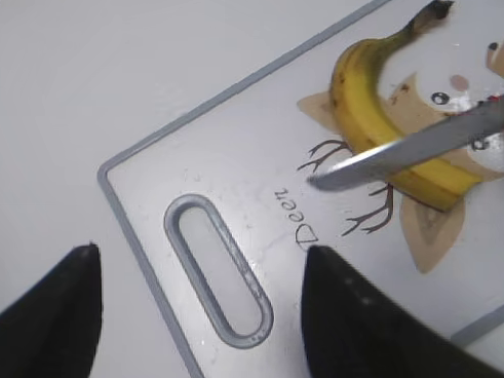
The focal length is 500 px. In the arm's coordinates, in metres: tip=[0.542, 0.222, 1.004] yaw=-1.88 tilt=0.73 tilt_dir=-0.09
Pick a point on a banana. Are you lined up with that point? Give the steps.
Banana: at (361, 91)
Going straight down, the gripper lands at: (261, 318)
Gap right in the image ≈ 0.074 m
Gap up in the image ≈ 0.143 m
Image right, in the arm's axes = (cos(yaw), sin(yaw)) = (cos(-1.88), sin(-1.88)) = (-0.304, -0.953)
Image up, in the arm's axes = (-sin(yaw), cos(yaw)) = (0.953, -0.304)
Move = gap right × image right + gap up × image up = 0.074 × (-0.304, -0.953) + 0.143 × (0.953, -0.304) = (0.114, -0.114) m
New position = tip + move = (0.542, 0.222) + (0.114, -0.114) = (0.656, 0.108) m
Distance to move = √(0.114² + (-0.114)²) = 0.161 m
Lined up (within 0.02 m)? 0.161 ≥ 0.02, so no
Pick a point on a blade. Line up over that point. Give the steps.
Blade: at (419, 148)
Going straight down, the gripper lands at: (261, 318)
Gap right in the image ≈ 0.105 m
Gap up in the image ≈ 0.102 m
Image right, in the arm's axes = (cos(yaw), sin(yaw)) = (cos(-1.88), sin(-1.88)) = (-0.304, -0.953)
Image up, in the arm's axes = (-sin(yaw), cos(yaw)) = (0.953, -0.304)
Move = gap right × image right + gap up × image up = 0.105 × (-0.304, -0.953) + 0.102 × (0.953, -0.304) = (0.065, -0.131) m
New position = tip + move = (0.542, 0.222) + (0.065, -0.131) = (0.607, 0.091) m
Distance to move = √(0.065² + (-0.131)²) = 0.146 m
Lined up already (within 0.02 m)? 0.146 ≥ 0.02, so no
